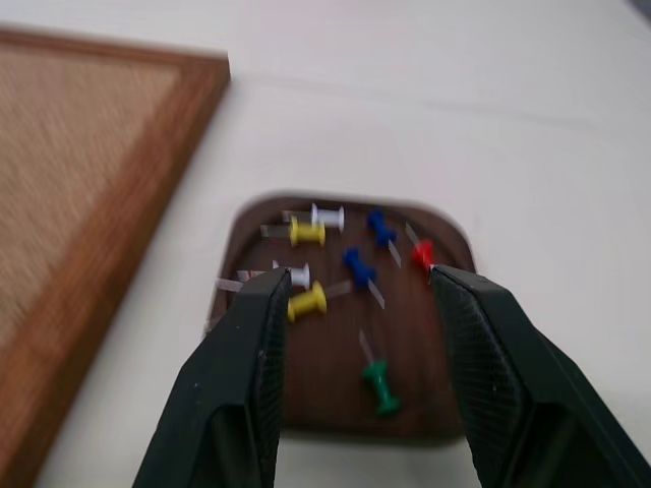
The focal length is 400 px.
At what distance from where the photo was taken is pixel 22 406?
0.10m

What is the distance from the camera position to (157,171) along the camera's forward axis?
16.0 centimetres

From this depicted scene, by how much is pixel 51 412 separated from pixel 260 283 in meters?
0.07

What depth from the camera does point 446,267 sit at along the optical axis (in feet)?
0.33

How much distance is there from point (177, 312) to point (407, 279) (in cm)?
8.8

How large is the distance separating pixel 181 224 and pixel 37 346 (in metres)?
0.07

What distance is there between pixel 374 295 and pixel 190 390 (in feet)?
0.33

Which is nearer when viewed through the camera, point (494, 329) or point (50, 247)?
point (494, 329)

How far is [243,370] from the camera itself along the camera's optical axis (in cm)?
6.3

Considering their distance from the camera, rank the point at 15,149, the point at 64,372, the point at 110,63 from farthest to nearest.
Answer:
the point at 110,63, the point at 15,149, the point at 64,372

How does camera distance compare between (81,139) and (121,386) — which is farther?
(81,139)

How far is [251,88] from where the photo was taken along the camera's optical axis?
235 millimetres

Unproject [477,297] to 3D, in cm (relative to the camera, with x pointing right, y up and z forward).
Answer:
(3.0, -1.0, 7.6)

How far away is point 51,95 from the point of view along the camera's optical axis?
19.1cm

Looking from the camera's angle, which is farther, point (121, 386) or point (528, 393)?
point (121, 386)

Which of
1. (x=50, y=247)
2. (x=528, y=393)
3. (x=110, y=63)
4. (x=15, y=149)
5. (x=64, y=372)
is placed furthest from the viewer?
(x=110, y=63)

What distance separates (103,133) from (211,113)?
0.177ft

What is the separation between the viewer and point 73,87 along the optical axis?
19.6 centimetres

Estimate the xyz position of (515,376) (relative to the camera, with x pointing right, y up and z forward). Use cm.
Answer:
(3.1, -2.1, 6.2)

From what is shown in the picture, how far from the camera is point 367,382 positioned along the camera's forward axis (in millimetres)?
129

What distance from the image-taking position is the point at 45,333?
115 millimetres

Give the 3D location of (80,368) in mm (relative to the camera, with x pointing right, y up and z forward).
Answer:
(-72, -37, 118)

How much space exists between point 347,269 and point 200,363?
0.10 m
